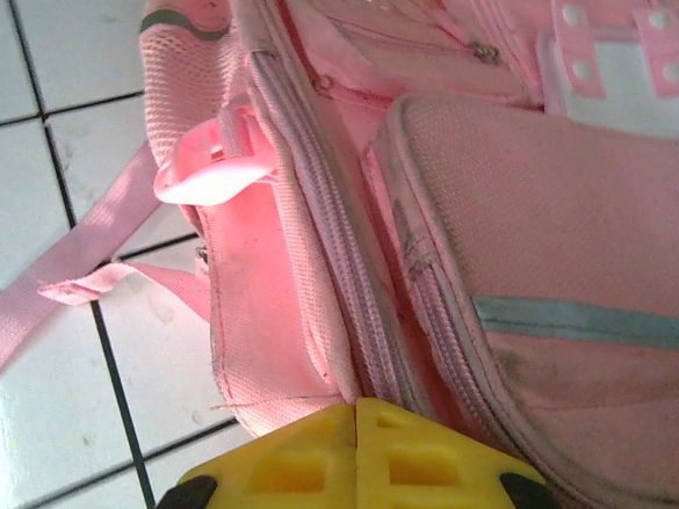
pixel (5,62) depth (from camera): 27cm.
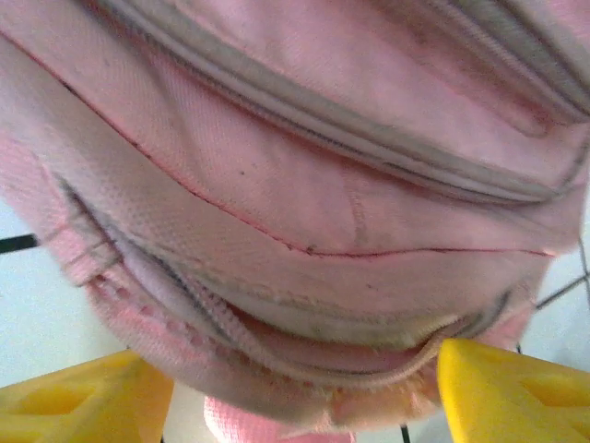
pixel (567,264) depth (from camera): 25cm.
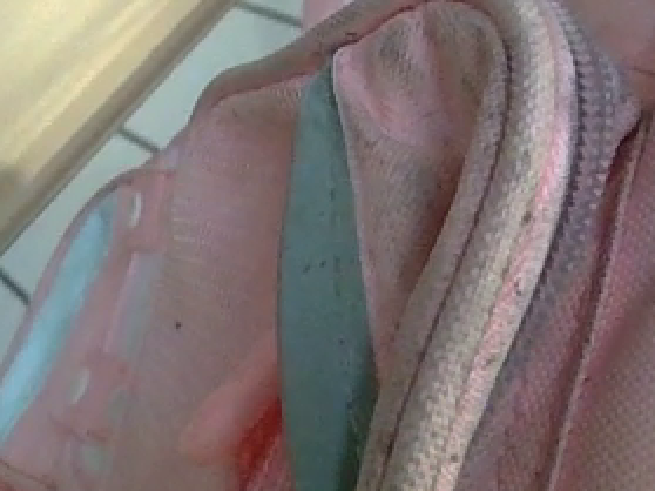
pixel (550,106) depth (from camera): 9cm.
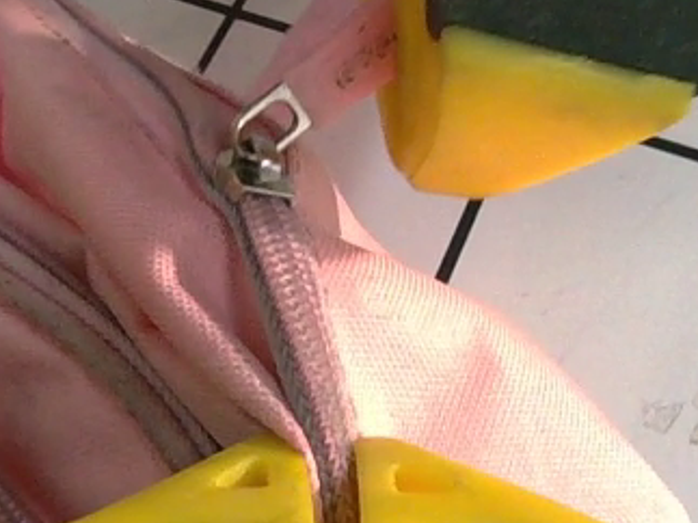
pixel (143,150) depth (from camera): 13cm.
